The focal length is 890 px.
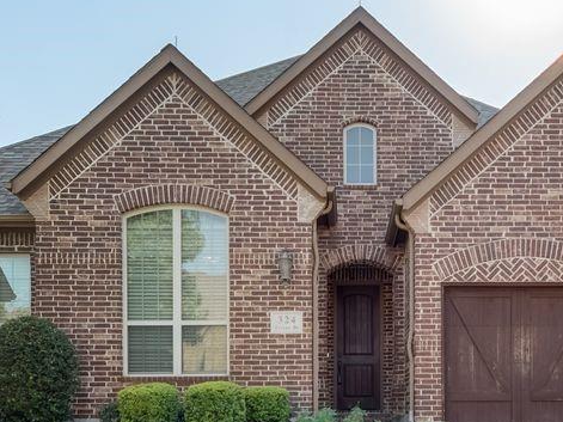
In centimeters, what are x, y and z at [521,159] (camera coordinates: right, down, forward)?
(354, -76, 1315)

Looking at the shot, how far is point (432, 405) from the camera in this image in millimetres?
12839

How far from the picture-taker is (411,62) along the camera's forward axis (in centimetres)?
1705

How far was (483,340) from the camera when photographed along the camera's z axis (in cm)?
1316

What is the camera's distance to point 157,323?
1326cm

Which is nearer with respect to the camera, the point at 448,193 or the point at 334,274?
the point at 448,193

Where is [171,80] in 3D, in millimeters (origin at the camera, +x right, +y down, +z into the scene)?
(-1653, -1958, 13413)

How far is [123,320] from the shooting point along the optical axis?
519 inches

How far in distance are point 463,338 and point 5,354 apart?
653 centimetres

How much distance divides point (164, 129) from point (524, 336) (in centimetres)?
616

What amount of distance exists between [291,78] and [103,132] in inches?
189

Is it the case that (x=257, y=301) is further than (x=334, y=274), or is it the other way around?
(x=334, y=274)

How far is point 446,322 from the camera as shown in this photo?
13.2 meters

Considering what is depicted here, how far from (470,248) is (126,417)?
5419 mm

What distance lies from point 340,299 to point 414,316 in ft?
13.9

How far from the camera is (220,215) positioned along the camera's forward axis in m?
13.3

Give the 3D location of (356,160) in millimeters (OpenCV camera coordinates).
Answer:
(1436, -959, 17020)

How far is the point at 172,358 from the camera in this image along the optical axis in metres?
13.2

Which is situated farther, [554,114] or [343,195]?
[343,195]

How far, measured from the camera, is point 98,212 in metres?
13.2

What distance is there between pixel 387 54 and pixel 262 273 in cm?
611
